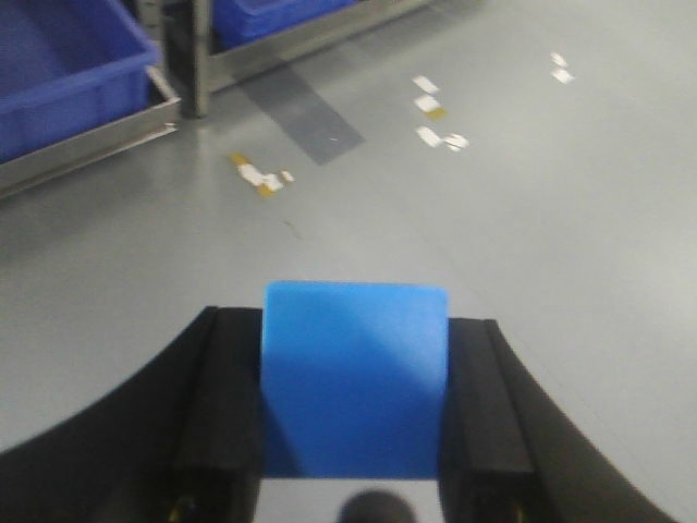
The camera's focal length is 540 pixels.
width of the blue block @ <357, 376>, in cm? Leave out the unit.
3.3
